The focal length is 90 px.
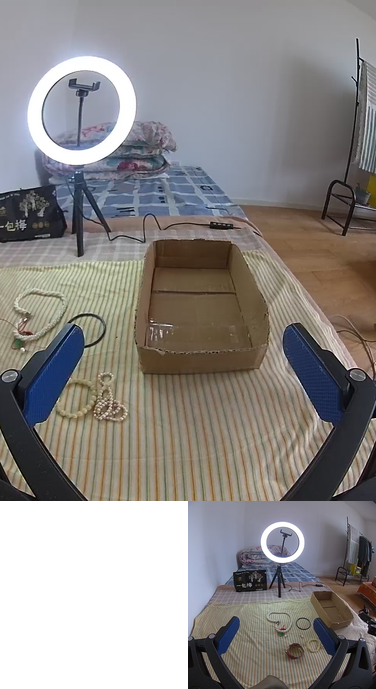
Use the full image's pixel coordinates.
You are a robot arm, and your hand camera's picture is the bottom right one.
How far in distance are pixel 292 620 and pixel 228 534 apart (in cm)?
100.6

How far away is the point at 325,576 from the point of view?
2.045 metres

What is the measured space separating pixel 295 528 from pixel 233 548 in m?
0.875

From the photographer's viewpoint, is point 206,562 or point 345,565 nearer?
point 206,562

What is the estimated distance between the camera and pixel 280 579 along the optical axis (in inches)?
22.10

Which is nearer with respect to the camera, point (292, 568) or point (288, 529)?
point (288, 529)

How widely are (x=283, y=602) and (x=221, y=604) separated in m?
0.367

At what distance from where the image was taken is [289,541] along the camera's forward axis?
150.8 cm

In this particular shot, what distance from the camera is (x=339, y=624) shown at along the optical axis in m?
0.310

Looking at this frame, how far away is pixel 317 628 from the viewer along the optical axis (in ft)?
0.315

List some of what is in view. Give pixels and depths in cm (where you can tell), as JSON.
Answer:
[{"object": "tripod", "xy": [282, 542]}, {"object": "cream bead bracelet", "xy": [313, 645]}, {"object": "white pearl necklace", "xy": [279, 621]}, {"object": "striped cloth", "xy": [249, 646], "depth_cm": 27.1}, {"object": "dark bangle", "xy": [303, 623]}, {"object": "brown leather watch", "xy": [295, 651], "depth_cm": 27.2}]

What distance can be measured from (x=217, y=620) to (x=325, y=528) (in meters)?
2.318

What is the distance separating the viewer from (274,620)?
382 millimetres

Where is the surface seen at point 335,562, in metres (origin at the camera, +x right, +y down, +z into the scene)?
(1.389, -0.804, 1.871)

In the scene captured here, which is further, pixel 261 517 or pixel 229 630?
pixel 261 517

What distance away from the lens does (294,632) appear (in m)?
0.342

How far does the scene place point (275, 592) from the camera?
61.3 centimetres

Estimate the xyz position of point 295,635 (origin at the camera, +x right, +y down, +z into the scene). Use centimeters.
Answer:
(5.7, 16.2, 32.7)
